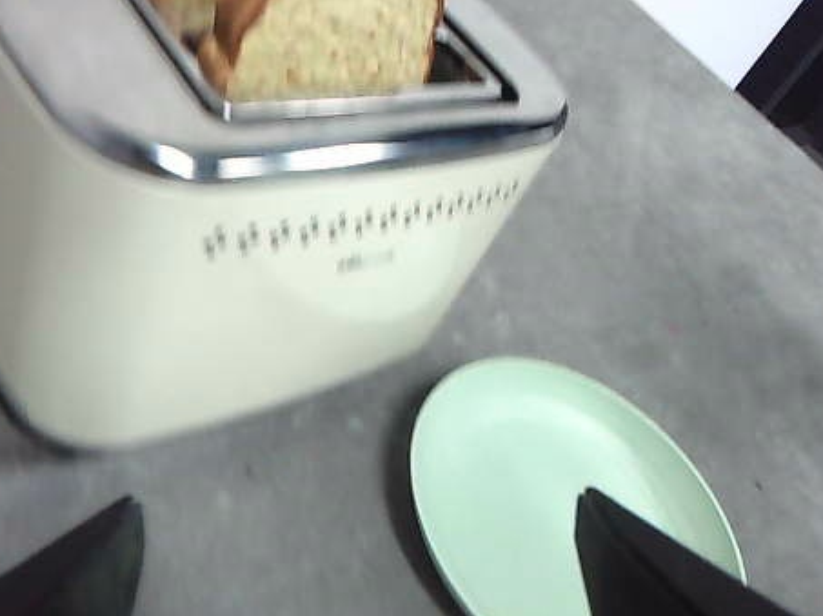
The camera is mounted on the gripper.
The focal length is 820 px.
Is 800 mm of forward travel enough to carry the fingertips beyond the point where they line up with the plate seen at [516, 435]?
yes

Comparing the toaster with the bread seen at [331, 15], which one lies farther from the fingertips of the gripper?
bread

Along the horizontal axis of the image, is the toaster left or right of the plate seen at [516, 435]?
left

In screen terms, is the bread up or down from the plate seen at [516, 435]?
up

